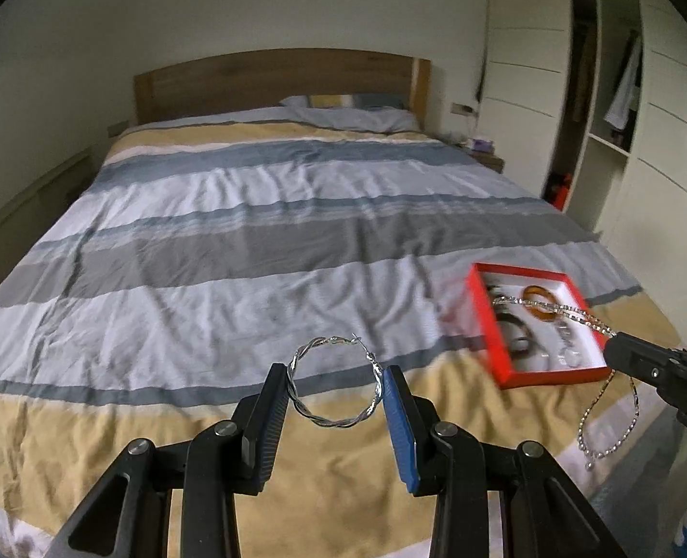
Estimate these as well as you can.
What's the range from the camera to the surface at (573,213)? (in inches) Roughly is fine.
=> Looks like 54 in.
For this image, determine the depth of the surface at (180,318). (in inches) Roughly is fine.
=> I'd estimate 14 in.
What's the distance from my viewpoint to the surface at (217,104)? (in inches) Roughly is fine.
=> Somewhere near 56 in.
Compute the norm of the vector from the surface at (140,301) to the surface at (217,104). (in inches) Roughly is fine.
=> About 61 in.
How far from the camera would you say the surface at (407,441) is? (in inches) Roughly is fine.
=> It's about 3 in away.
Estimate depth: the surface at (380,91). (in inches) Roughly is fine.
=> The depth is 63 in.
